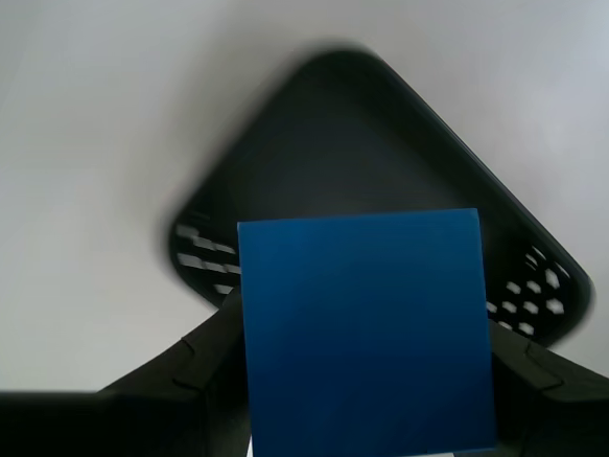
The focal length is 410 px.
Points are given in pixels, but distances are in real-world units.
measured distance the spot at [501, 40] to the spot at [16, 201]	296 mm
blue block in view	yes
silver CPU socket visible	no
lens-to-black basket at [356, 141] distance	236 mm
the spot at [554, 139] depth from viewpoint	238 mm
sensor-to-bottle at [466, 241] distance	no bottle in this image
